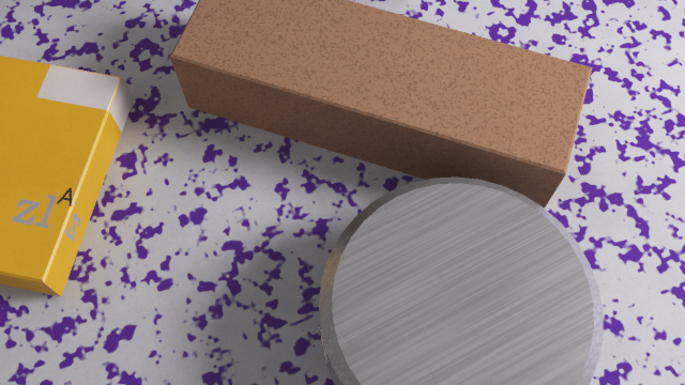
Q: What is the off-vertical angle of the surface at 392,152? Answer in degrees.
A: 0
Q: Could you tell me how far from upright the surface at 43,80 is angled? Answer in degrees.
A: 90
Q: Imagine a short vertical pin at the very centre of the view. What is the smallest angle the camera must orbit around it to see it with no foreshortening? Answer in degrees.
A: 66
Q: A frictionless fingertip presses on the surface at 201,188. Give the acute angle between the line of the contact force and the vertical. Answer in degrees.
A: 0
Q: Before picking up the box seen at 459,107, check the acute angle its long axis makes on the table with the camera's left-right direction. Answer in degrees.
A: 19
